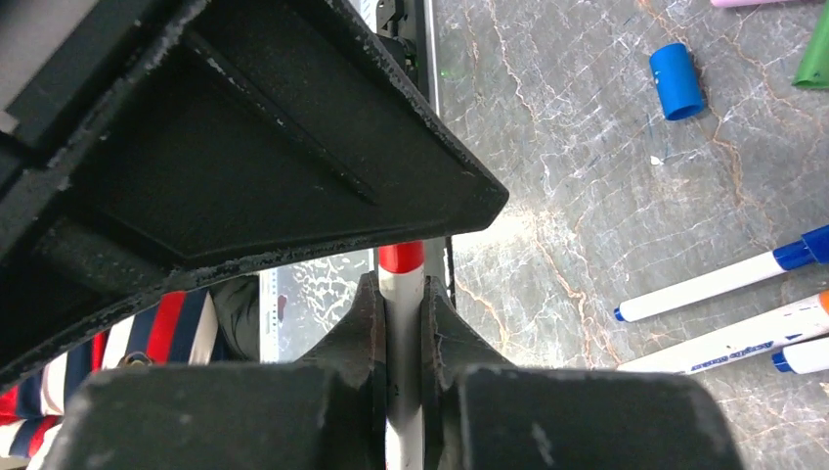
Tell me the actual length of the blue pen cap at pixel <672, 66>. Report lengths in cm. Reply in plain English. Measured end to end, the blue pen cap at pixel <672, 66> is approximately 3.3 cm.
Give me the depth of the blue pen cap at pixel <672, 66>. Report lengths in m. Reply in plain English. Seen from the camera, the blue pen cap at pixel <672, 66> lies at a depth of 0.185 m.
